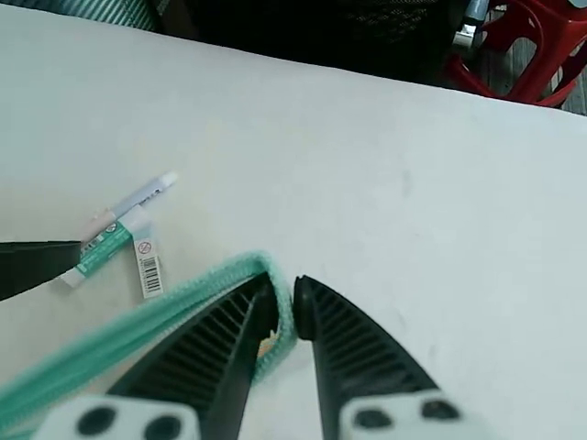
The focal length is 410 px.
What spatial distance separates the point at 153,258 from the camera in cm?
34.0

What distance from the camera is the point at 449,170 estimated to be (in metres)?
0.38

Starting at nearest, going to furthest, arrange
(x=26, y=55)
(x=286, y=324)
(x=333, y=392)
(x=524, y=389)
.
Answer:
(x=333, y=392), (x=286, y=324), (x=524, y=389), (x=26, y=55)

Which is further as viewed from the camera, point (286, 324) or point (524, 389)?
point (524, 389)

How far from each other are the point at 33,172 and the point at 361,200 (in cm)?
29.7

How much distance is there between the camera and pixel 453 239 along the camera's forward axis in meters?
0.36

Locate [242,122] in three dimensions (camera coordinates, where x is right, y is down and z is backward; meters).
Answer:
(-0.059, -0.095, -0.400)

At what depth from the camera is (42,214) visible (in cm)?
35.9

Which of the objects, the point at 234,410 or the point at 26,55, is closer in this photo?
the point at 234,410

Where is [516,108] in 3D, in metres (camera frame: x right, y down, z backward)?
(0.211, -0.111, -0.411)

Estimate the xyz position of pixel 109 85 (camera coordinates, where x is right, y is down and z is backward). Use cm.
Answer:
(-19.4, -13.5, -41.5)

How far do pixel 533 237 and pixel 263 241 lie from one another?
233 millimetres

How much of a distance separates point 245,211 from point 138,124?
0.458 feet

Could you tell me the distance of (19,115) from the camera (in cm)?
40.0

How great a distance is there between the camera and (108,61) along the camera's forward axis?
42.6cm

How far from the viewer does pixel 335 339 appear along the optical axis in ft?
0.35

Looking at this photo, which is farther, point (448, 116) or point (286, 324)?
point (448, 116)

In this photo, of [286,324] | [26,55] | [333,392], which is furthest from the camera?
[26,55]

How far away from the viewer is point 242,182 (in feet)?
1.23

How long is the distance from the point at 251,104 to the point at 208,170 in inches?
3.31

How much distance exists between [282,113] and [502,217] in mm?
225

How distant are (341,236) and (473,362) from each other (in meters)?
0.14

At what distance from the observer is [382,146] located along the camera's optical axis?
1.287ft
